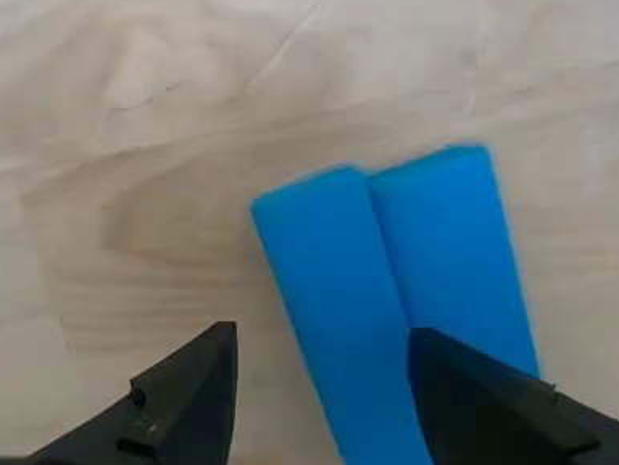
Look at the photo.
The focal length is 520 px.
**Question:** how much sideways and how much vertical for the gripper to target the blue block @ 318,226
**Answer:** 0.1 cm to the left and 2.6 cm up should do it.

**Question:** How far forward along the gripper's axis does the blue block @ 318,226 sit relative to the gripper's fingertips?
**Answer:** Estimated 0.6 cm.

